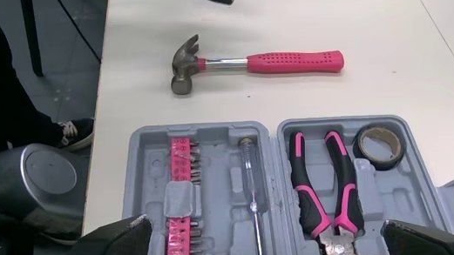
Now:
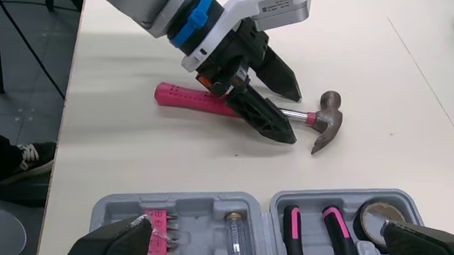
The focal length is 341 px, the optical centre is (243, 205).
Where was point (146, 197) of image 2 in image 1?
[172, 127]
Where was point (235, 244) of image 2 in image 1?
[247, 163]
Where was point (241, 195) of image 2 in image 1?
[252, 123]
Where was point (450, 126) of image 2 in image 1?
out of view
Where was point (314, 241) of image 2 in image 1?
[316, 160]
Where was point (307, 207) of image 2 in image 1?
[310, 134]
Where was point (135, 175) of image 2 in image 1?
[163, 114]
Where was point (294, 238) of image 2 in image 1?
[298, 156]
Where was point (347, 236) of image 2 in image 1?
[344, 154]
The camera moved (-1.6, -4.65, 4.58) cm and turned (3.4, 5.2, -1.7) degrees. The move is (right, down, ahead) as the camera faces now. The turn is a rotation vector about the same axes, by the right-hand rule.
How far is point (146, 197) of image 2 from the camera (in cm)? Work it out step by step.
Match in image 1: (172, 127)
Lens distortion: small
Corrected for the turn = (172, 127) rotated by (-3.4, -5.2, 1.7) degrees = (142, 144)
Disparity in y = 144 − 197 = -53 px
Pixels from centre = 144 − 205 = -61 px
Depth = (focal length × move down − pixels from centre × move ahead) / disparity = (341 × (-4.65) − (-61) × 4.58) / (-53) = (-1585.65 − (-279.38)) / (-53) = -1306.27 / (-53) = 24.6 cm
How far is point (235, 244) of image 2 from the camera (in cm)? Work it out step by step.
Match in image 1: (247, 163)
Lens distortion: small
Corrected for the turn = (247, 163) rotated by (-3.4, -5.2, 1.7) degrees = (217, 183)
Disparity in y = 183 − 244 = -61 px
Pixels from centre = 183 − 205 = -22 px
Depth = (focal length × move down − pixels from centre × move ahead) / disparity = (341 × (-4.65) − (-22) × 4.58) / (-61) = (-1585.65 − (-100.76)) / (-61) = -1484.89 / (-61) = 24.3 cm
